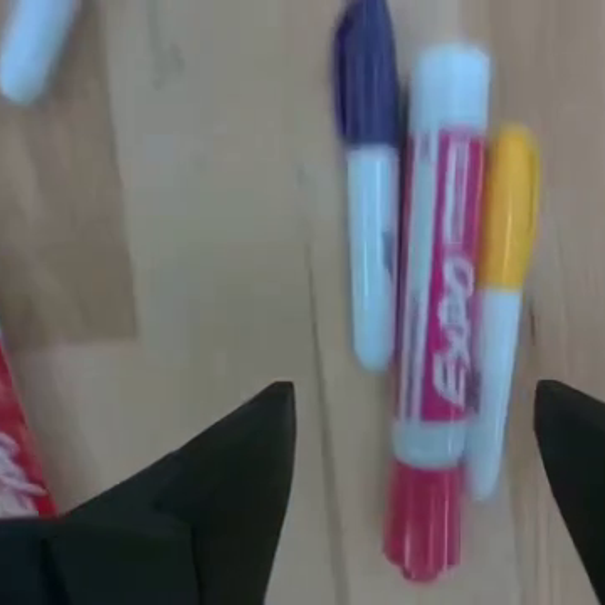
1. If you cut the photo vertically between the dark purple cap at pixel x=367, y=81 and the yellow cap at pixel x=499, y=288, would the yellow cap at pixel x=499, y=288 be on the left-hand piece?
1. yes 2. no
2
2. Looking at this photo's reflection in a mirror, which side of the picture is the red-and-white marker at pixel x=432, y=336 on, right or left?
1. right 2. left
2
3. If this photo were flipped top-to-bottom, on which side would the red-and-white marker at pixel x=432, y=336 appear, left or right?
1. left 2. right
2
